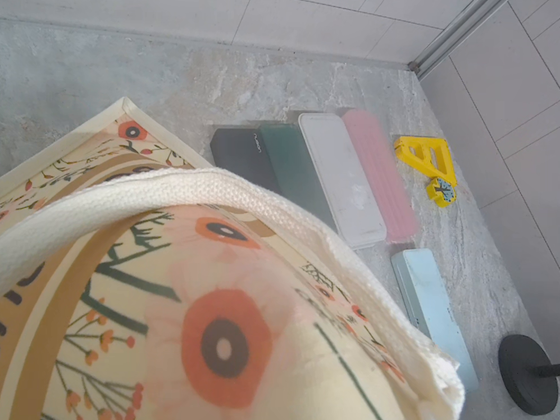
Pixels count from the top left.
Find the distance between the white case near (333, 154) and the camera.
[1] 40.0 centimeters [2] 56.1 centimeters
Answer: 2
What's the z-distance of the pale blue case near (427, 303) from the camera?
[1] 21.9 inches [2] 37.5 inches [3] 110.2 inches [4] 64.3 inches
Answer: 1
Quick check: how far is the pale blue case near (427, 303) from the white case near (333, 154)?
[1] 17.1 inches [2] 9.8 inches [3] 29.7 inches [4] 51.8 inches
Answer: 2
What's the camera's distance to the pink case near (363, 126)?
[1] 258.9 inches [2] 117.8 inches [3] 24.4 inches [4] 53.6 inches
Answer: 3
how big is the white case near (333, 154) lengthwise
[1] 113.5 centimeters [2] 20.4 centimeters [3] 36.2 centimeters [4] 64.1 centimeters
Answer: 2
